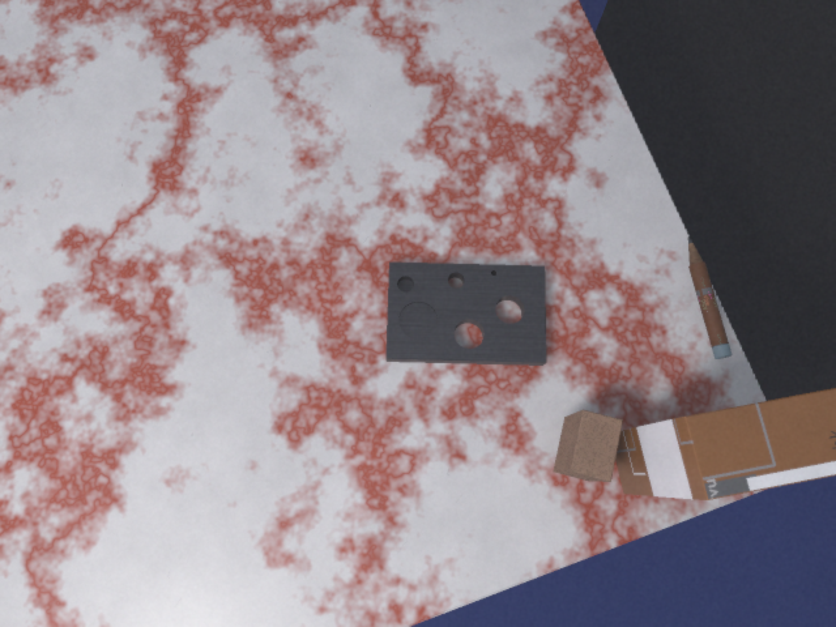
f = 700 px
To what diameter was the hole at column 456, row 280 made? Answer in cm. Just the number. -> 1.4
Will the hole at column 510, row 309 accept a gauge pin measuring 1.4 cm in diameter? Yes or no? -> Yes
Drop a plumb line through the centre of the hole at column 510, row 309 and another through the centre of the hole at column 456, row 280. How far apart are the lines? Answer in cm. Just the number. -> 5.2
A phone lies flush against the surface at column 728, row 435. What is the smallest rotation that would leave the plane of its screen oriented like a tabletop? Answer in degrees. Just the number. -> 0
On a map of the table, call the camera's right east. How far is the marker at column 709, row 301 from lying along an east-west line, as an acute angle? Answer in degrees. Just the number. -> 79
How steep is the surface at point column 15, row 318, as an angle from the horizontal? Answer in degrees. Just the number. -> 0
